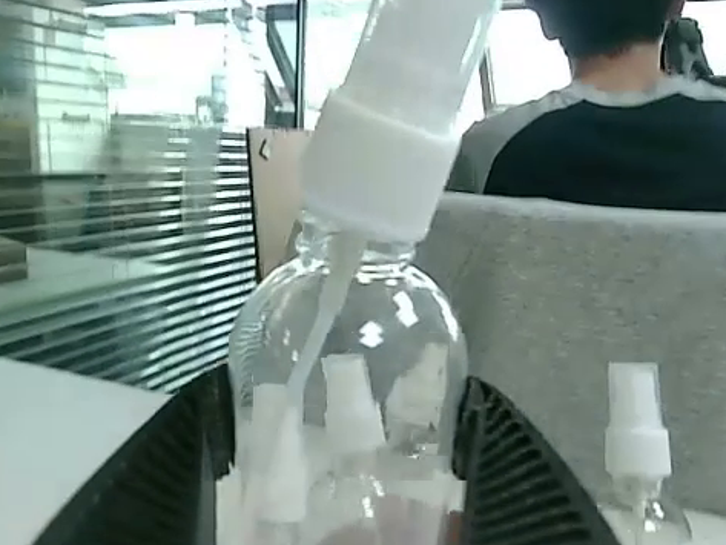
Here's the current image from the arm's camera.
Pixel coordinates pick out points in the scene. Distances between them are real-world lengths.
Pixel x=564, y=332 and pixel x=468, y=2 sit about 36 cm from each other.
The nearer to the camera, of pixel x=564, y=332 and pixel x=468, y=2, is pixel x=468, y=2.
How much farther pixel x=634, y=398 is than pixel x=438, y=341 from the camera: 13 cm.
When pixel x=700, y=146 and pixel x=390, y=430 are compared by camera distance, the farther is pixel x=700, y=146.
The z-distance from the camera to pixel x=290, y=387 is 12 cm.
